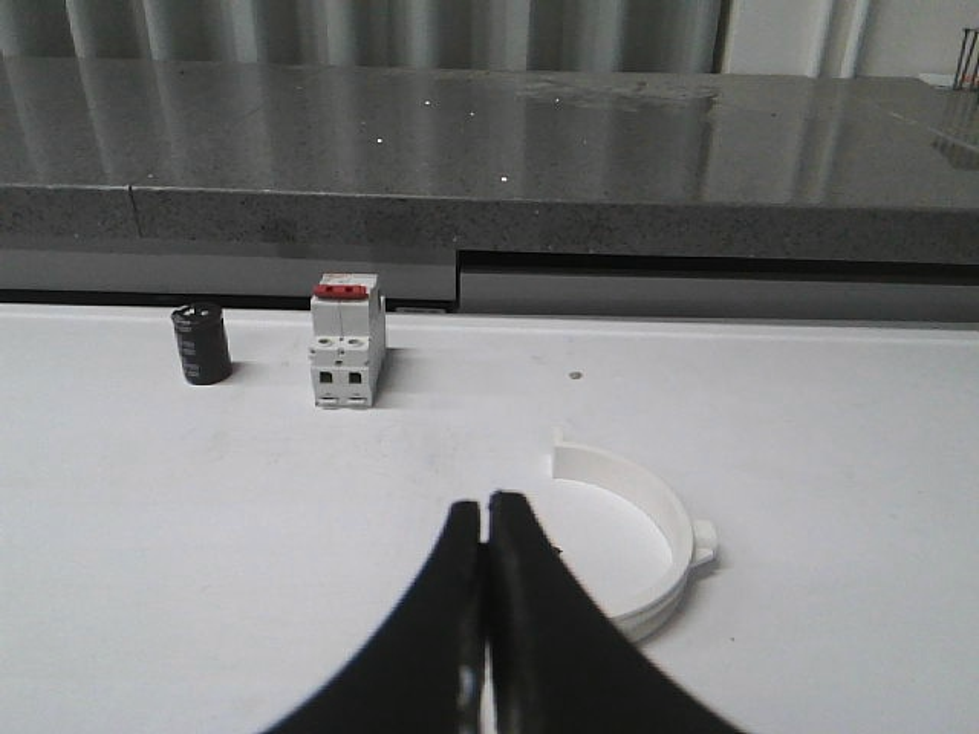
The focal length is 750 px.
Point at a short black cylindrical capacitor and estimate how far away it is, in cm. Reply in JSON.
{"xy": [199, 321], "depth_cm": 47.0}
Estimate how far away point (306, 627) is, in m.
0.320
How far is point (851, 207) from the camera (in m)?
0.528
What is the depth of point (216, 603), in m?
0.331
